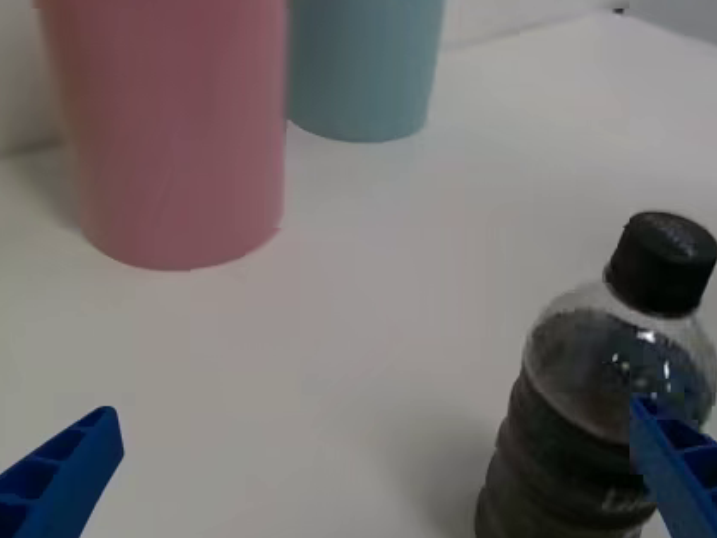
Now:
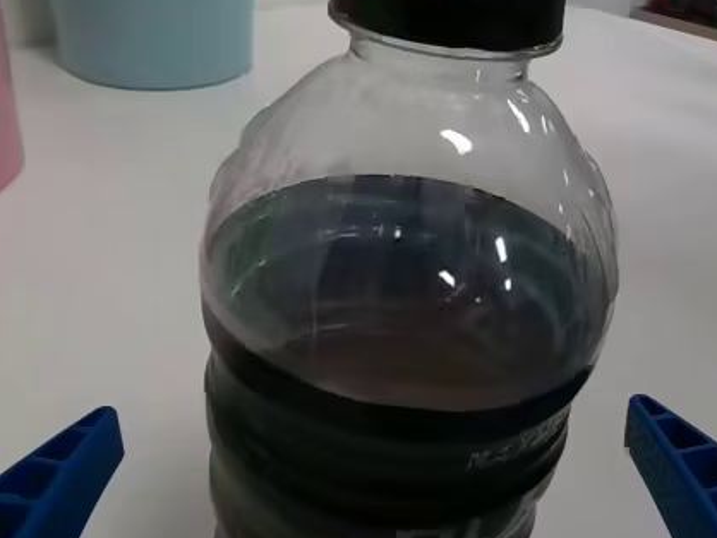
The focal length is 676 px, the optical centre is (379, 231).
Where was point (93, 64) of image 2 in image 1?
[316, 121]
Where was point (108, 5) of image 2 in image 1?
[334, 81]
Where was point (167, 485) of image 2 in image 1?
[430, 450]
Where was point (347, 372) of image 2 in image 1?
[601, 425]
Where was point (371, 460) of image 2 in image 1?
[604, 459]
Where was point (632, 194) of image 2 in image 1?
out of view
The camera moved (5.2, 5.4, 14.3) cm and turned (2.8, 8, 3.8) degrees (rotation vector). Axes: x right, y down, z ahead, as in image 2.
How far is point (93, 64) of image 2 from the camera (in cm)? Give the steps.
Match in image 1: (316, 121)
Lens distortion: small
Without the rotation = (316, 121) rotated by (-2.8, -8, -3.8) degrees = (213, 160)
Parallax in x = 213 - 93 = 120 px
Pixels from centre = 213 - 379 = -166 px
Depth = (focal length · move right - pixels from centre · move ahead) / parallax = (676 · 5.2 - (-166) · 14.3) / 120 = (3515.2 - (-2373.8)) / 120 = 5889 / 120 = 49.1 cm
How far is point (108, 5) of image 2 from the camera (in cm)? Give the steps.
Match in image 1: (334, 81)
Lens distortion: small
Without the rotation = (334, 81) rotated by (-2.8, -8, -3.8) degrees = (230, 119)
Parallax in x = 230 - 108 = 122 px
Pixels from centre = 230 - 379 = -149 px
Depth = (focal length · move right - pixels from centre · move ahead) / parallax = (676 · 5.2 - (-149) · 14.3) / 122 = (3515.2 - (-2130.7)) / 122 = 5645.9 / 122 = 46.3 cm
